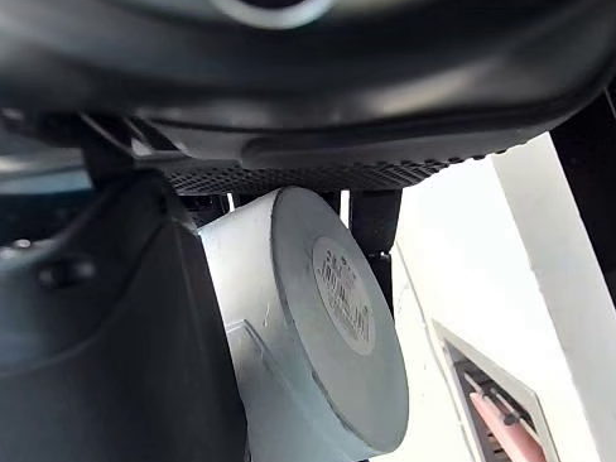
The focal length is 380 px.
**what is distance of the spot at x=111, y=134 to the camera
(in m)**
The spot at x=111, y=134 sits about 0.057 m away.

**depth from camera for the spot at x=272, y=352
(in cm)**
8.5 cm or so.

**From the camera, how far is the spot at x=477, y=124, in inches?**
I'd say 2.6 in.

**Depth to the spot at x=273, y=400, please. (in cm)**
Around 8.5 cm.

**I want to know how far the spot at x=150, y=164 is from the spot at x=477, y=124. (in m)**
Close to 0.058 m.

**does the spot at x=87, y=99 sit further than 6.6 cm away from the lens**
nope

